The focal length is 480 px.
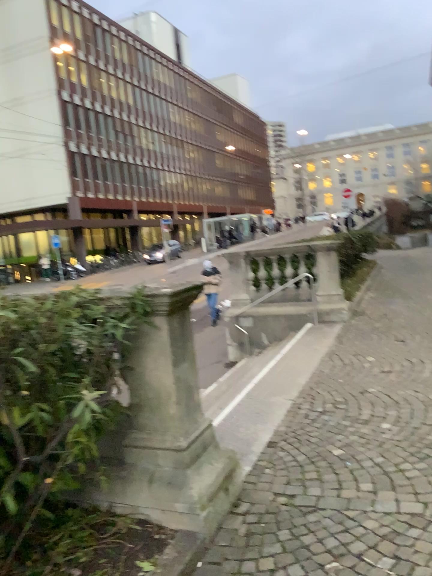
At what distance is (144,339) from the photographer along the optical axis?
2.86 metres

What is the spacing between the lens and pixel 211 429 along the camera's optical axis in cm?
336

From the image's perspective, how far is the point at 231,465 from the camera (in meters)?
3.23

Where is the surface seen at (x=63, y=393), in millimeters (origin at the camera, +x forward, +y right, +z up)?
(2287, -730, -538)

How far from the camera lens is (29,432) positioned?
2.56 m

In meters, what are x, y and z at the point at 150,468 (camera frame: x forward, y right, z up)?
(2.82, -0.38, -1.10)

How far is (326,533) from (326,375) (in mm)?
2468

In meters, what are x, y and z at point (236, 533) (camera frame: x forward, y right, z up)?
(2.72, 0.12, -1.44)

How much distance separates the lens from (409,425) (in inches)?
155

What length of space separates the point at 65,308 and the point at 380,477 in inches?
90.8

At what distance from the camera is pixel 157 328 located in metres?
2.86

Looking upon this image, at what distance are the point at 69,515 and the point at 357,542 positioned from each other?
1617mm

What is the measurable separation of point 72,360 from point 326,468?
194cm

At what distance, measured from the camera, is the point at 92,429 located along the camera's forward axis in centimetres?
262

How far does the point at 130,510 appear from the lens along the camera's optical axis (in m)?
2.79

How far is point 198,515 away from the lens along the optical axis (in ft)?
9.16

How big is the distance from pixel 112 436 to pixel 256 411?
1952 millimetres
